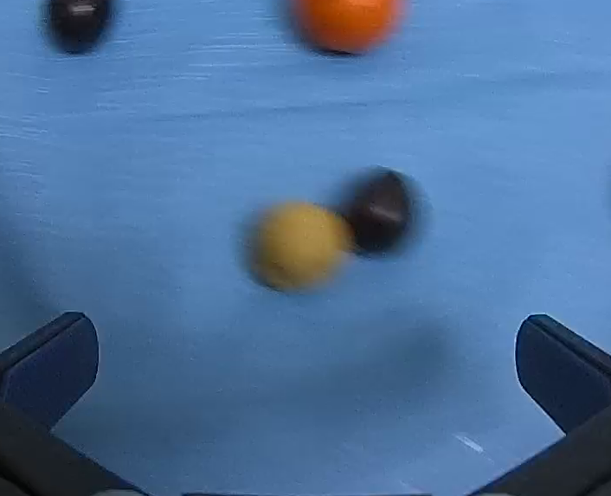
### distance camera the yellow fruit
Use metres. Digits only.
0.179

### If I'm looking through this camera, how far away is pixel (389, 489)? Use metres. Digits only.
0.171

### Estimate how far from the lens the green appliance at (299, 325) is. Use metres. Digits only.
not in this picture

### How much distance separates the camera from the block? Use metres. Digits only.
not visible

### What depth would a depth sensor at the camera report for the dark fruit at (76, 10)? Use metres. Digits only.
0.202

